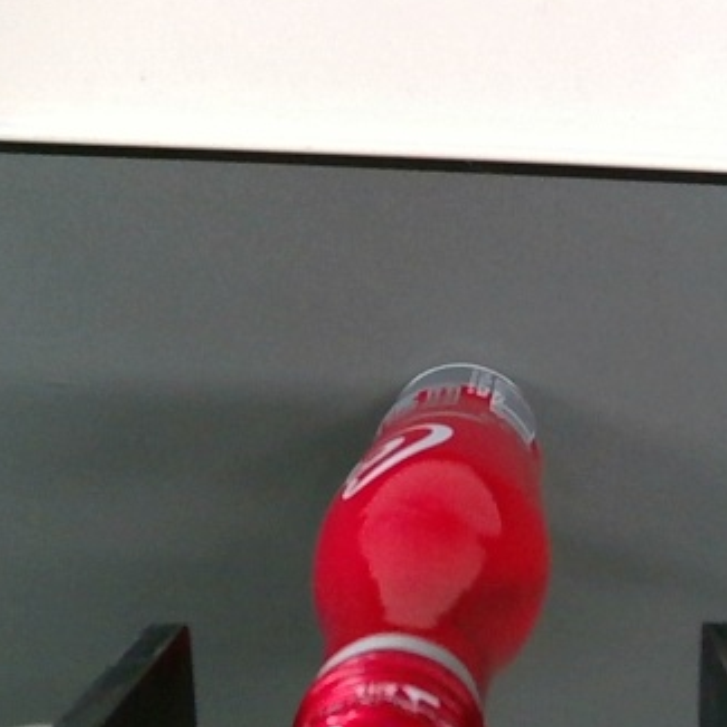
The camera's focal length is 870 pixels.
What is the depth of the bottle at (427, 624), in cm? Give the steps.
Real size ≈ 4.1 cm
Edge pixels: (316, 606), (524, 641)
Size in pixels = sqrt((524 - 316)^2 + (641 - 606)^2) = 211 px
Distance = focal length * real size / size in pixels = 870 * 4.1 / 211 = 16.9 cm
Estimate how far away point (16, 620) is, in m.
0.30
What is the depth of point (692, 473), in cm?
29.0
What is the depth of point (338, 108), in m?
0.27
